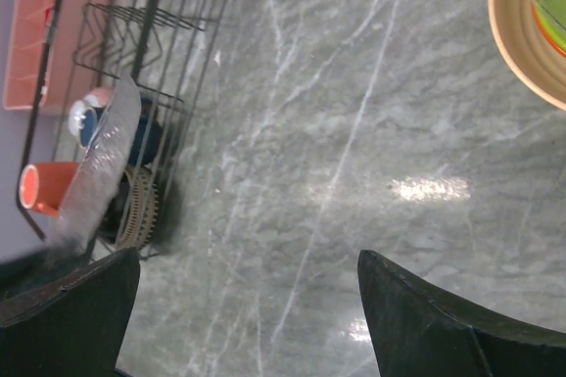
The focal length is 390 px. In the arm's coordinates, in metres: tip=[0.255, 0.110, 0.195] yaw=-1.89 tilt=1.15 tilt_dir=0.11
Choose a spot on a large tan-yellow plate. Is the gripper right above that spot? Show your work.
Large tan-yellow plate: pixel (532, 59)
Where the gripper would land: (425, 255)
Error right in the image ≈ 0.076 m
Error up in the image ≈ 0.118 m
Image right, in the arm's axes = (cos(yaw), sin(yaw)) = (cos(-1.89), sin(-1.89)) = (-0.314, -0.949)
Image up, in the arm's axes = (-sin(yaw), cos(yaw)) = (0.949, -0.314)
Move = error right · image right + error up · image up = 0.076 · (-0.314, -0.949) + 0.118 · (0.949, -0.314) = (0.088, -0.109) m
Goal = tip + move = (0.255, 0.110) + (0.088, -0.109) = (0.343, 0.001) m
Distance to move = √(0.088² + (-0.109)²) = 0.140 m
Lined up (within 0.02 m)? 0.140 ≥ 0.02, so no
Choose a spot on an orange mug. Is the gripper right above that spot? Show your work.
Orange mug: pixel (44, 181)
Where the gripper would land: (425, 255)
Error right in the image ≈ -0.417 m
Error up in the image ≈ 0.088 m
Image right, in the arm's axes = (cos(yaw), sin(yaw)) = (cos(-1.89), sin(-1.89)) = (-0.314, -0.949)
Image up, in the arm's axes = (-sin(yaw), cos(yaw)) = (0.949, -0.314)
Move = error right · image right + error up · image up = -0.417 · (-0.314, -0.949) + 0.088 · (0.949, -0.314) = (0.214, 0.368) m
Goal = tip + move = (0.255, 0.110) + (0.214, 0.368) = (0.469, 0.478) m
Distance to move = √(0.214² + 0.368²) = 0.426 m
Lined up (within 0.02 m)? 0.426 ≥ 0.02, so no
